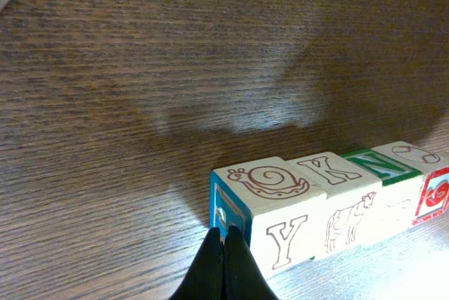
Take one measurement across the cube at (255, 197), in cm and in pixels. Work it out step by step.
Real size ~ 4.5 cm
Opposite edges: (224, 168), (313, 252)
Apparent size = sqrt((313 - 224)**2 + (252 - 168)**2) = 122 px
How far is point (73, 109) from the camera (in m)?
0.083
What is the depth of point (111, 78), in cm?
8.5
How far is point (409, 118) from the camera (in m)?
0.160
